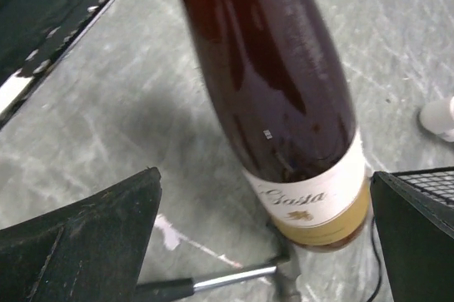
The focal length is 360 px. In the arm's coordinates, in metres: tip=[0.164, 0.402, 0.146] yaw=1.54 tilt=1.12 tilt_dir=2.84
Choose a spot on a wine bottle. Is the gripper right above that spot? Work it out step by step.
Wine bottle: at (261, 41)
Spot straight below the gripper: (180, 188)
Gap right in the image: about -0.009 m (measured parallel to the ground, though from here the point appears right of the landing spot)
Gap up in the image: about 0.054 m
Image right, in the arm's axes = (cos(yaw), sin(yaw)) = (cos(1.54), sin(1.54)) = (0.031, 1.000)
Image up, in the arm's axes = (-sin(yaw), cos(yaw)) = (-1.000, 0.031)
Move = gap right * image right + gap up * image up = -0.009 * (0.031, 1.000) + 0.054 * (-1.000, 0.031) = (-0.054, -0.007) m
New position = tip + move = (0.164, 0.402) + (-0.054, -0.007) = (0.110, 0.395) m
Distance to move = sqrt((-0.054)^2 + (-0.007)^2) = 0.054 m
Lined up (within 0.02 m)? 0.054 >= 0.02, so no
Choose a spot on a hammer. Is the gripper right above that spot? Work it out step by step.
Hammer: at (154, 294)
Spot straight below the gripper: (180, 188)
Gap right in the image: about -0.016 m
Gap up in the image: about -0.071 m
Image right, in the arm's axes = (cos(yaw), sin(yaw)) = (cos(1.54), sin(1.54)) = (0.031, 1.000)
Image up, in the arm's axes = (-sin(yaw), cos(yaw)) = (-1.000, 0.031)
Move = gap right * image right + gap up * image up = -0.016 * (0.031, 1.000) + (-0.071) * (-1.000, 0.031) = (0.071, -0.018) m
New position = tip + move = (0.164, 0.402) + (0.071, -0.018) = (0.235, 0.384) m
Distance to move = sqrt(0.071^2 + (-0.018)^2) = 0.073 m
Lined up (within 0.02 m)? 0.073 >= 0.02, so no
